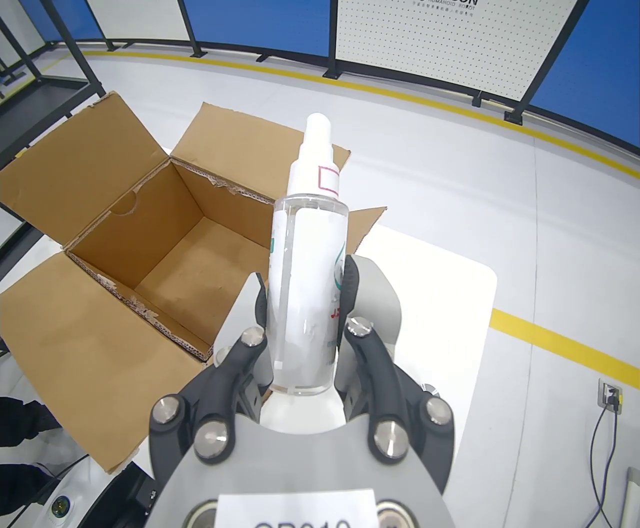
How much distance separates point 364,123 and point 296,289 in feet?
6.410

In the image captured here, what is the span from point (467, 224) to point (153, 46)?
3633 mm

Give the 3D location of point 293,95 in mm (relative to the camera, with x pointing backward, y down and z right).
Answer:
(-1909, -1394, -160)

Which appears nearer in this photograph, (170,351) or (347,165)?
(170,351)

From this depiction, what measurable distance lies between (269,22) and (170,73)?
3.460ft

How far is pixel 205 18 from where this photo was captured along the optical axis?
6.700 ft

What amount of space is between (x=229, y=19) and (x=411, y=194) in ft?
7.579

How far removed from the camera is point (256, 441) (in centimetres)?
6.0

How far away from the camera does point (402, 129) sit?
166.6 centimetres

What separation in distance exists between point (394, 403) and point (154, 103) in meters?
2.665

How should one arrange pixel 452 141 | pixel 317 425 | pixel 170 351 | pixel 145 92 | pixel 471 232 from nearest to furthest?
pixel 170 351, pixel 317 425, pixel 471 232, pixel 452 141, pixel 145 92

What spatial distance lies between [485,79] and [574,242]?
4.175 feet

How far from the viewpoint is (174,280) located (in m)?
0.488

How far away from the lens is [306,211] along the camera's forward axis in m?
0.103

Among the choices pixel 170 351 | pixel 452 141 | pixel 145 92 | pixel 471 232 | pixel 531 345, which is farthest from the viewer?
pixel 145 92

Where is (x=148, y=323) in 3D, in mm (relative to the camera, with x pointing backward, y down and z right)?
(-284, 66, -194)

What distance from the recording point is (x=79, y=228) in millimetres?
356

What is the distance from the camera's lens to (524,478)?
2.492 feet

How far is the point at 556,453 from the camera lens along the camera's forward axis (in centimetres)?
78.8

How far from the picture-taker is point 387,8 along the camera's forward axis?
150.1cm

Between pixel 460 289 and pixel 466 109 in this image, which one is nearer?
pixel 460 289

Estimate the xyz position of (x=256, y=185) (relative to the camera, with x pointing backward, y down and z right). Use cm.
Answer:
(-37.8, -12.6, -8.9)
